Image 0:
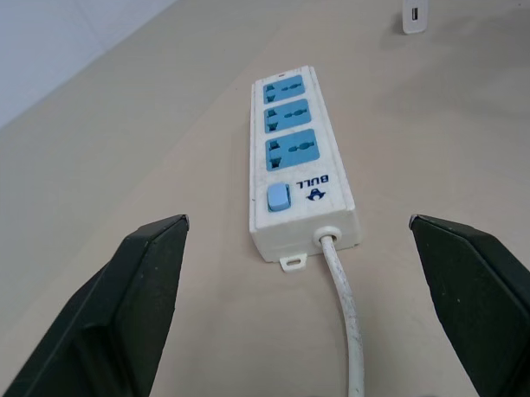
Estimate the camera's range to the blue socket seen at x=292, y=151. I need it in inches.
8.2
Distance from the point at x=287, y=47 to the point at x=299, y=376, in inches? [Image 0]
13.9
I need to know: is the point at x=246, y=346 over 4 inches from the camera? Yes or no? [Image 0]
Yes
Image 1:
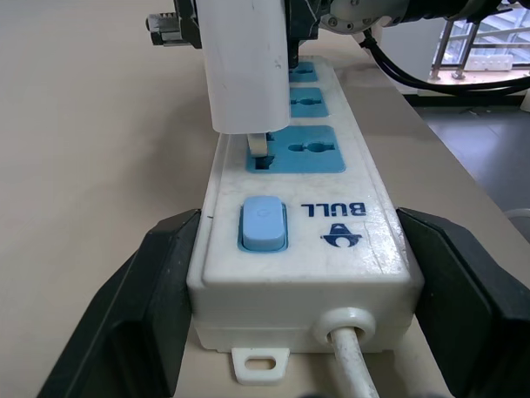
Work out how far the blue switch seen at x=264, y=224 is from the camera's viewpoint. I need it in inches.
3.5
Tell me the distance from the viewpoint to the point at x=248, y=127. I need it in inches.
3.8
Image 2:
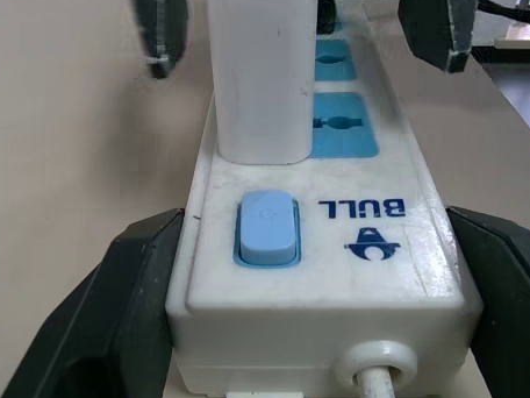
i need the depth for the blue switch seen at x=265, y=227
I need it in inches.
3.5
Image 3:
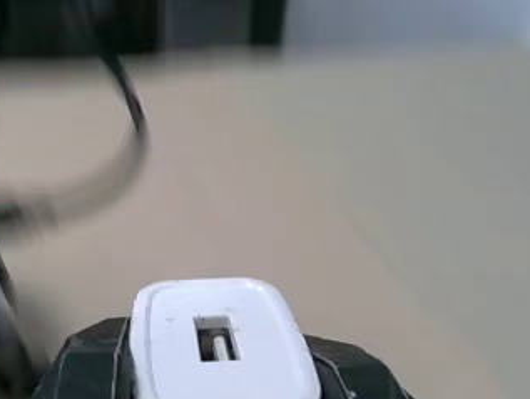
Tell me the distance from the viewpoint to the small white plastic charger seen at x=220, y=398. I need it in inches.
2.8
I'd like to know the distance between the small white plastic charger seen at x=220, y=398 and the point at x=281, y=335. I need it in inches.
0.5
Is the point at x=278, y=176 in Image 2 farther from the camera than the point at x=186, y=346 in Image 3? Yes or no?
Yes
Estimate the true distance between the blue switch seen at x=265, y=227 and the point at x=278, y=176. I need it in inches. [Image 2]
0.8
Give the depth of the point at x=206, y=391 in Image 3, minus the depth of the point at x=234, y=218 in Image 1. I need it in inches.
-0.9
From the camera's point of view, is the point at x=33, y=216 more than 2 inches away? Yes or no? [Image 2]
Yes
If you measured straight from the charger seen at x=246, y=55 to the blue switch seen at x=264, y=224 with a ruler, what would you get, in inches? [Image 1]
1.7
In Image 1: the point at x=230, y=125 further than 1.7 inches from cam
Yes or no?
Yes
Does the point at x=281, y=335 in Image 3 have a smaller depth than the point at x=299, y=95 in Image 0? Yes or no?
Yes
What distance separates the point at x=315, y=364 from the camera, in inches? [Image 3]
3.2
